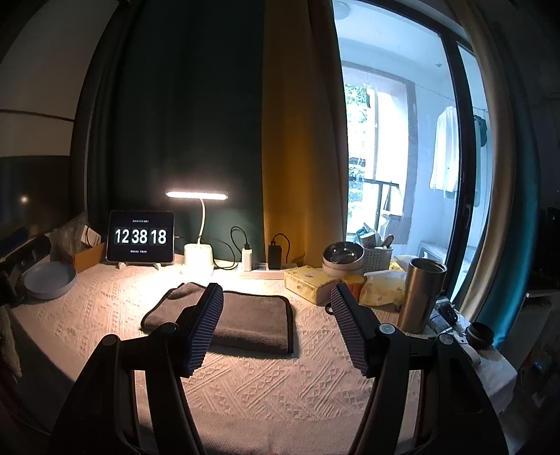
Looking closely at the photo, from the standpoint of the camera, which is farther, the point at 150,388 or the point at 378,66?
the point at 378,66

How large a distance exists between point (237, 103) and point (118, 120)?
18.50 inches

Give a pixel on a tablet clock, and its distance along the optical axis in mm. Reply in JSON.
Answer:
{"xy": [140, 236], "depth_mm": 621}

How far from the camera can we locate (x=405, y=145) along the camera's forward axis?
1995 millimetres

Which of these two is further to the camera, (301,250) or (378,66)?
(378,66)

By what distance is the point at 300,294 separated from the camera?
539 mm

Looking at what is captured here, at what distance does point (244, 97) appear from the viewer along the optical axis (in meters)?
0.580

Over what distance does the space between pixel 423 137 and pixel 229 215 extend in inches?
91.90

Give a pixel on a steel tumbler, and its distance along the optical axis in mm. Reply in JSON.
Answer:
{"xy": [422, 294], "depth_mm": 341}

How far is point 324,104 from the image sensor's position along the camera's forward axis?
55.6 centimetres

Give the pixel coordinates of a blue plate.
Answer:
(48, 279)

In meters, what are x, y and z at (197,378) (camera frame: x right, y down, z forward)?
(-0.123, 0.232, 0.257)

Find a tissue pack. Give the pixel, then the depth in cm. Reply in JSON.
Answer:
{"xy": [308, 282], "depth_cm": 51.8}

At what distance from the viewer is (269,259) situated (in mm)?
655

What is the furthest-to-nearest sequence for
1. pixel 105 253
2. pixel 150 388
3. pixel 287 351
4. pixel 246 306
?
1. pixel 105 253
2. pixel 246 306
3. pixel 287 351
4. pixel 150 388

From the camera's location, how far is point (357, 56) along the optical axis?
166.2cm

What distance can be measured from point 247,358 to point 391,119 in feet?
8.658

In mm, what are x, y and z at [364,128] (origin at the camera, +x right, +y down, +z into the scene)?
(1016, -1161, 2168)

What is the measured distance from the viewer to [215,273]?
0.652 meters

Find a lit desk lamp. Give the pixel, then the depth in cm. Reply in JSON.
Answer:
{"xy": [197, 257], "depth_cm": 64.1}

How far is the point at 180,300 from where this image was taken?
0.454 m

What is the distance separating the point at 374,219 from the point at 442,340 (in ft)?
8.467
